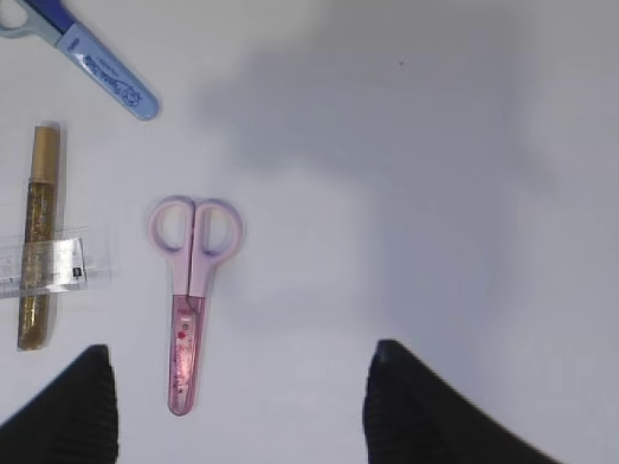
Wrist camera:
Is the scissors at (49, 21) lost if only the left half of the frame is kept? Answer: No
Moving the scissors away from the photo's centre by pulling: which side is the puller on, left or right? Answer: Left
